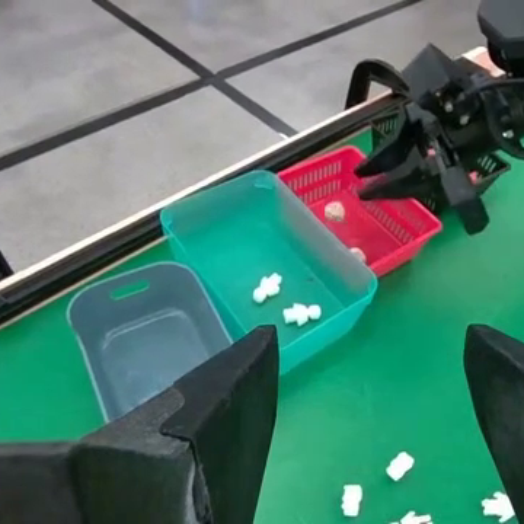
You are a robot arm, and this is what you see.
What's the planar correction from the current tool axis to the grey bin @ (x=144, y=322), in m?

Left 0.18m and down 0.14m.

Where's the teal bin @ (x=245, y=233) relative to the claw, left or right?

Left.

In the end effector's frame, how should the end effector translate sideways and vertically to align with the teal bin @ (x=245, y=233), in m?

Left 0.10m and down 0.09m.

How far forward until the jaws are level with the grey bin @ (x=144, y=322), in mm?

288mm.

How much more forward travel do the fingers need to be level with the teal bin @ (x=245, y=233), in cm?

40cm.

